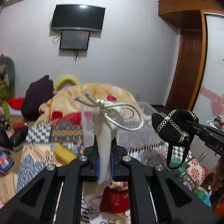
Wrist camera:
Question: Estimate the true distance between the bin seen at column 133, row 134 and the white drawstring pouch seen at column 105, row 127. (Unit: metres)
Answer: 0.162

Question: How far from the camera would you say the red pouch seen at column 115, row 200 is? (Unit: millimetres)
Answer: 144

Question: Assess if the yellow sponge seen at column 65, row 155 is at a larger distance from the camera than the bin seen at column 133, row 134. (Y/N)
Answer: N

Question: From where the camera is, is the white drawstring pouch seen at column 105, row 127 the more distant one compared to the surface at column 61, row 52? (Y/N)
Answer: N

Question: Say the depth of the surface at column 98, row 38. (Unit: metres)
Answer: 1.268

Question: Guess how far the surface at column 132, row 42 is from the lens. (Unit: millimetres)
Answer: 1454

